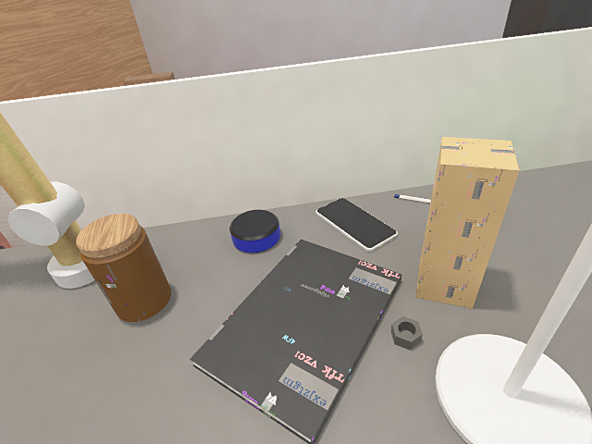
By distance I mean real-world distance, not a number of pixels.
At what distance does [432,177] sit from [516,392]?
0.869 meters

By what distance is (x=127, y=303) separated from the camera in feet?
1.498

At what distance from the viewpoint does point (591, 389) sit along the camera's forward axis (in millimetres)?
363

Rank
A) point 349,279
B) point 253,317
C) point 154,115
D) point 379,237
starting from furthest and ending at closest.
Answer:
point 154,115, point 379,237, point 349,279, point 253,317

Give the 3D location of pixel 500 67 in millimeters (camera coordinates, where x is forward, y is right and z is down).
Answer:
(940, 555, -420)

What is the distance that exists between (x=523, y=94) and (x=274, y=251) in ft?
2.969

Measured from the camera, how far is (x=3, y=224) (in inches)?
60.21

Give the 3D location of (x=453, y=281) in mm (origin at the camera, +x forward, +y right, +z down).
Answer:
(439, 200, 75)

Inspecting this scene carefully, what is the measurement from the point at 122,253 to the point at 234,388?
0.206 metres

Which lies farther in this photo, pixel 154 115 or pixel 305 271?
pixel 154 115

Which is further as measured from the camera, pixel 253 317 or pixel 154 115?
pixel 154 115

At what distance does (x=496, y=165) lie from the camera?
13.45 inches

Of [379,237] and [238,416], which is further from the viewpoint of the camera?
[379,237]

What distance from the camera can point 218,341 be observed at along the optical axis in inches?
16.96

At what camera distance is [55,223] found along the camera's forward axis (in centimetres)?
47.9

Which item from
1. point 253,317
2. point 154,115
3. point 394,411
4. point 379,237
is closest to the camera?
point 394,411

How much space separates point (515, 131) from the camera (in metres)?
1.066

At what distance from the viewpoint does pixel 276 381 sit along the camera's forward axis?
0.384 meters

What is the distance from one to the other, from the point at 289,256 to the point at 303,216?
0.417 ft

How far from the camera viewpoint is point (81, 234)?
0.429 metres

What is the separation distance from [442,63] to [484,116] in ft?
0.739

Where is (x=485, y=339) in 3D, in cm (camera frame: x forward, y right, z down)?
(40.5, 22.1, 13.6)

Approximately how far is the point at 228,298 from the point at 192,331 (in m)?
0.067
